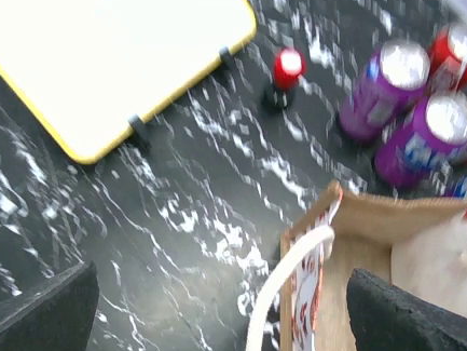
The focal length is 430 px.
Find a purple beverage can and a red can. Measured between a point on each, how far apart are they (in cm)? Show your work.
Purple beverage can: pixel (440, 125), depth ~ 42.0 cm
Red can: pixel (462, 50), depth ~ 45.4 cm
Difference across the image ~ 9.9 cm
Depth difference = 45.4 - 42.0 = 3.4 cm
Total distance = sqrt(difference across the image**2 + depth difference**2) = sqrt(9.9**2 + 3.4**2) = 10.5 cm
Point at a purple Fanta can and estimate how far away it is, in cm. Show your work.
Pixel: (392, 82)
Opposite edges: (341, 127), (423, 50)
Span in pixels = sqrt((423 - 341)**2 + (127 - 50)**2) = 112 px
Physical span ~ 12.1 cm
Distance = focal length * physical span / span in pixels = 430 * 12.1 / 112 = 46.5 cm
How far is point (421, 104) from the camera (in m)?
0.436
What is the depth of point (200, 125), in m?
0.518
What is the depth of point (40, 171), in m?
0.477
